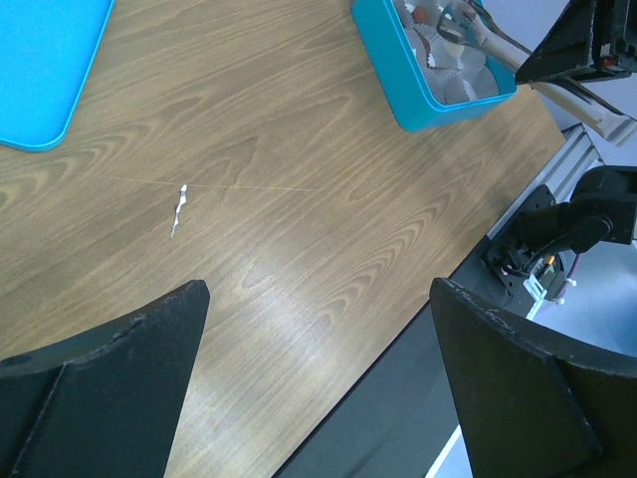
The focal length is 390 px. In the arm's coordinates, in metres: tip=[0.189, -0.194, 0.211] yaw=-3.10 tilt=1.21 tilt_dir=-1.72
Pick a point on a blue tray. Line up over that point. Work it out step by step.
Blue tray: at (50, 37)
Spot straight below the gripper: (209, 323)
Offset right in the picture: about -0.146 m
Offset up in the picture: about 0.221 m
Picture right, in the arm's axes = (cos(yaw), sin(yaw)) = (cos(-3.10), sin(-3.10)) = (-0.999, -0.042)
Picture up, in the arm's axes = (-sin(yaw), cos(yaw)) = (0.042, -0.999)
Move = offset right * picture right + offset up * picture up = -0.146 * (-0.999, -0.042) + 0.221 * (0.042, -0.999) = (0.155, -0.215) m
New position = tip + move = (0.189, -0.194) + (0.155, -0.215) = (0.344, -0.409) m
Length of the move = sqrt(0.155^2 + (-0.215)^2) = 0.265 m
Lined up to begin with (within 0.02 m)? 0.265 >= 0.02, so no
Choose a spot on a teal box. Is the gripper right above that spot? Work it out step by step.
Teal box: at (416, 109)
Spot straight below the gripper: (209, 323)
Offset right in the picture: about 0.207 m
Offset up in the picture: about 0.247 m
Picture right, in the arm's axes = (cos(yaw), sin(yaw)) = (cos(-3.10), sin(-3.10)) = (-0.999, -0.042)
Picture up, in the arm's axes = (-sin(yaw), cos(yaw)) = (0.042, -0.999)
Move = offset right * picture right + offset up * picture up = 0.207 * (-0.999, -0.042) + 0.247 * (0.042, -0.999) = (-0.196, -0.255) m
New position = tip + move = (0.189, -0.194) + (-0.196, -0.255) = (-0.007, -0.449) m
Length of the move = sqrt((-0.196)^2 + (-0.255)^2) = 0.322 m
Lined up (within 0.02 m)? 0.322 >= 0.02, so no
